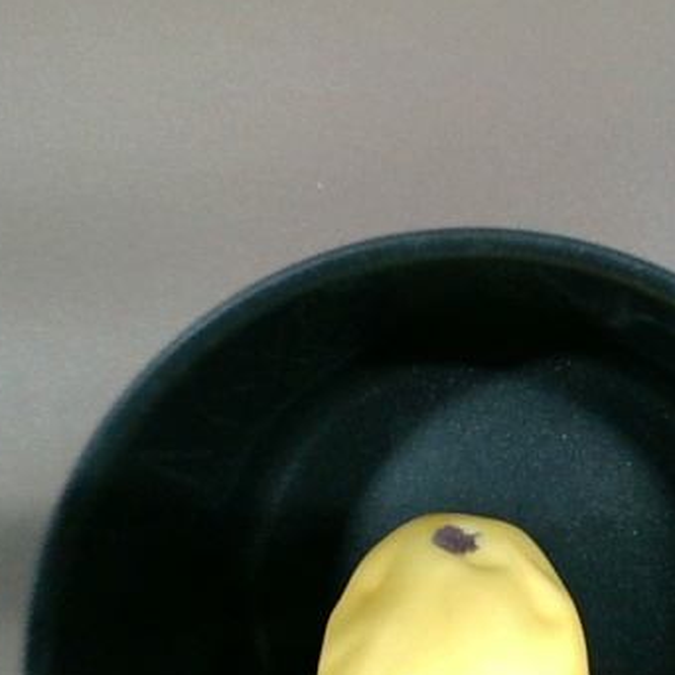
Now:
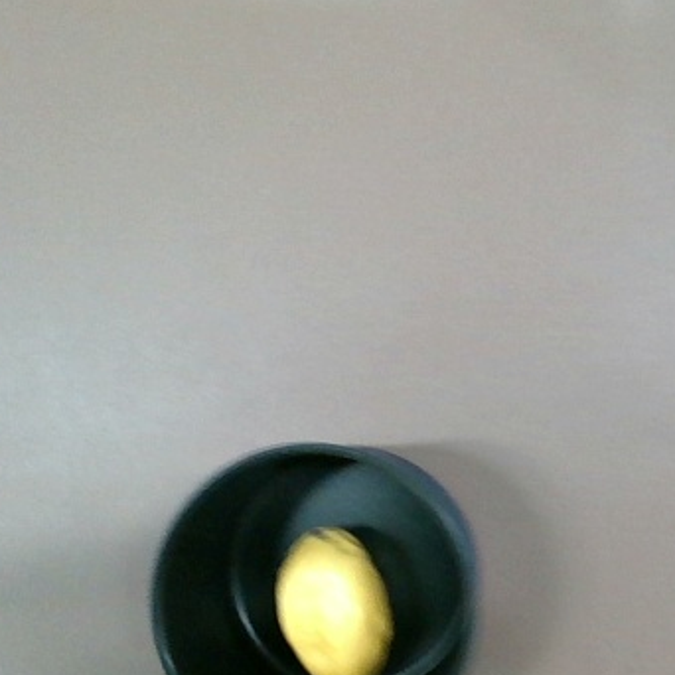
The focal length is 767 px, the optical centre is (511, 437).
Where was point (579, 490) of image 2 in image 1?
out of view
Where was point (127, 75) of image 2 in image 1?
out of view
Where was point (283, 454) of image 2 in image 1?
[438, 259]
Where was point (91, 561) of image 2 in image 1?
out of view
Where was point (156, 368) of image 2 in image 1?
[139, 150]
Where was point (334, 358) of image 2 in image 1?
[508, 147]
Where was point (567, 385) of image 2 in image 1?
out of view
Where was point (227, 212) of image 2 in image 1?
out of view
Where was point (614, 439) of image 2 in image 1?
out of view
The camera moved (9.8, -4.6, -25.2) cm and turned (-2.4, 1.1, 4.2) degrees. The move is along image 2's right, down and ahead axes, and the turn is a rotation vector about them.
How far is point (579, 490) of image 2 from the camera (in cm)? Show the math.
Same point in image 1: out of view, so can't triangulate
Depth ~ 47.0 cm
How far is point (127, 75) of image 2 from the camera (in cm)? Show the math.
Same point in image 1: out of view, so can't triangulate
Depth ~ 47.3 cm
